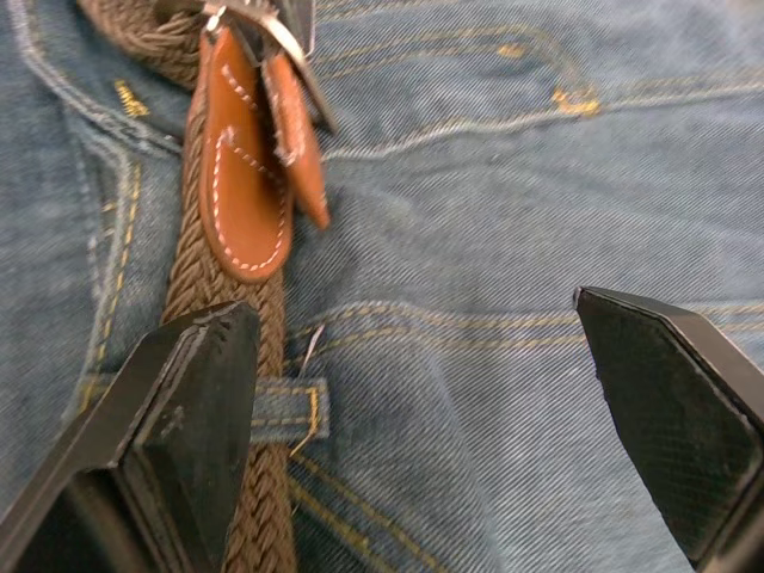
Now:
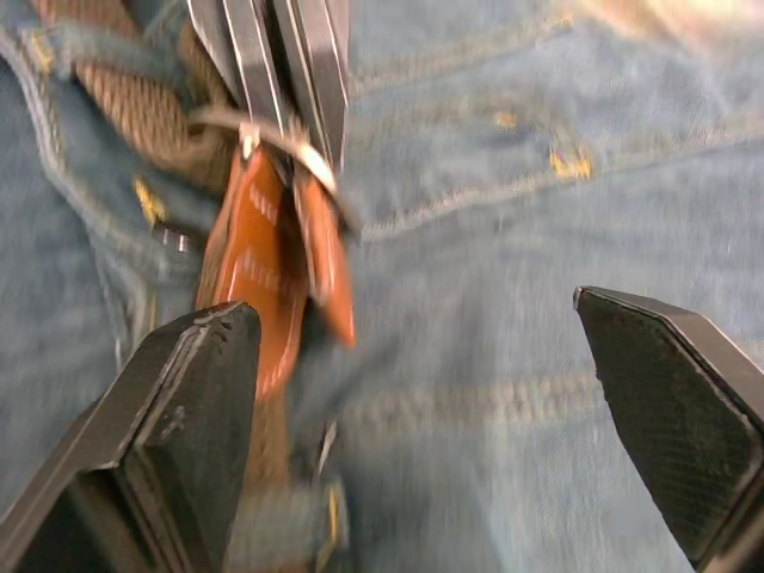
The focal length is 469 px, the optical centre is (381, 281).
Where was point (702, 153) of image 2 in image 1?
[718, 102]
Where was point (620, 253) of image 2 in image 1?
[619, 194]
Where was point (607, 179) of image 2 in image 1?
[613, 120]
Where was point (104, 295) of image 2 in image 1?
[82, 192]
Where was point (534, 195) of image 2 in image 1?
[533, 128]
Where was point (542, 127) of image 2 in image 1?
[549, 60]
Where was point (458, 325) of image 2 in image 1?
[443, 249]
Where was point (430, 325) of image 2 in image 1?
[413, 246]
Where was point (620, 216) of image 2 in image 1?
[623, 158]
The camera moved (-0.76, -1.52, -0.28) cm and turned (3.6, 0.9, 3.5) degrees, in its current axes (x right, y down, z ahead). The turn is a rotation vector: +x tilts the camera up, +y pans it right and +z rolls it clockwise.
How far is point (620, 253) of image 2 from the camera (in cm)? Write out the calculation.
Match in image 1: (619, 194)
Lens distortion: small
Corrected for the turn = (619, 194) rotated by (-3.6, -0.9, -3.5) degrees = (603, 211)
Shift in y = 211 − 253 = -42 px
Pixels from centre = 211 − 281 = -70 px
Depth = (focal length × move down − pixels from centre × move ahead) / shift = (469 × (-1.52) − (-70) × (-0.28)) / (-42) = (-712.88 − 19.6) / (-42) = -732.48 / (-42) = 17.4 cm
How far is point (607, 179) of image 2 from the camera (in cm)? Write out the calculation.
Match in image 1: (613, 120)
Lens distortion: small
Corrected for the turn = (613, 120) rotated by (-3.6, -0.9, -3.5) degrees = (590, 140)
Shift in y = 140 − 179 = -39 px
Pixels from centre = 140 − 281 = -141 px
Depth = (focal length × move down − pixels from centre × move ahead) / shift = (469 × (-1.52) − (-141) × (-0.28)) / (-39) = (-712.88 − 39.48) / (-39) = -752.36 / (-39) = 19.3 cm
